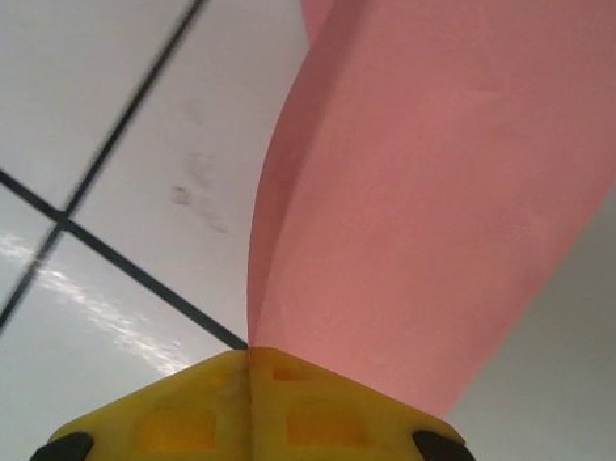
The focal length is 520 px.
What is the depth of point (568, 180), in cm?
13.5
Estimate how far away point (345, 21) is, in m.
0.141
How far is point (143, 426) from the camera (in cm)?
6.9
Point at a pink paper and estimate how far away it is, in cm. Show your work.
Position in the image: (471, 102)
Endpoints: (315, 41), (613, 182)
Apparent size = √((613 − 315)² + (182 − 41)²) = 330 px
True size ≈ 8.7 cm
Distance = focal length × true size / apparent size = 520 × 8.7 / 330 = 13.7 cm
